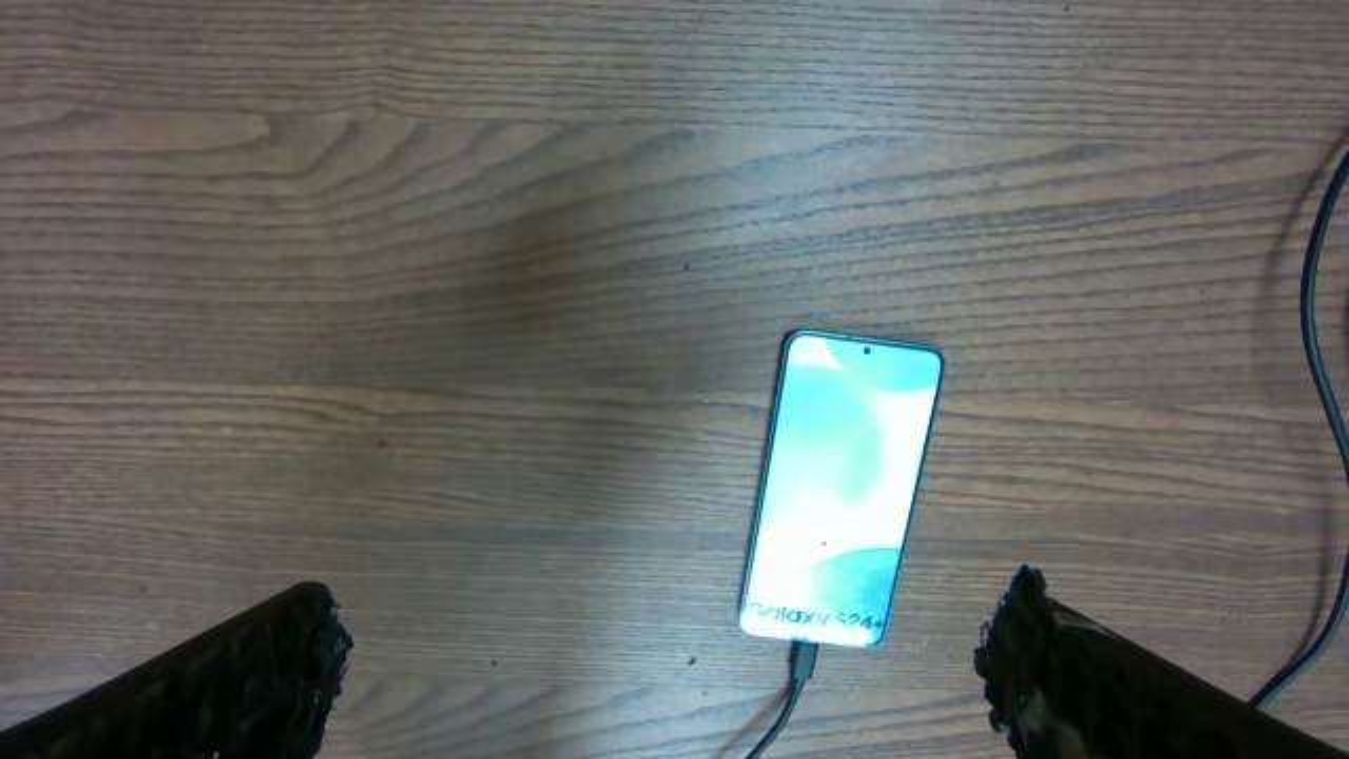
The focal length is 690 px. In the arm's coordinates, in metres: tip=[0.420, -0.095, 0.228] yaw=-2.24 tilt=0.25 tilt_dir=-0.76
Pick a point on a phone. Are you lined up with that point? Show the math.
Phone: pixel (858, 382)
Going straight down, the gripper lands at: (662, 352)
Offset right in the image ≈ 0.092 m
Offset up in the image ≈ -0.011 m
Image right, in the arm's axes = (cos(yaw), sin(yaw)) = (cos(-2.24), sin(-2.24)) = (-0.620, -0.784)
Image up, in the arm's axes = (-sin(yaw), cos(yaw)) = (0.784, -0.620)
Move = offset right × image right + offset up × image up = 0.092 × (-0.620, -0.784) + (-0.011) × (0.784, -0.620) = (-0.066, -0.065) m
Target = tip + move = (0.420, -0.095) + (-0.066, -0.065) = (0.354, -0.160) m
Distance to move = √((-0.066)² + (-0.065)²) = 0.093 m
Lined up (within 0.02 m)? 0.093 ≥ 0.02, so no
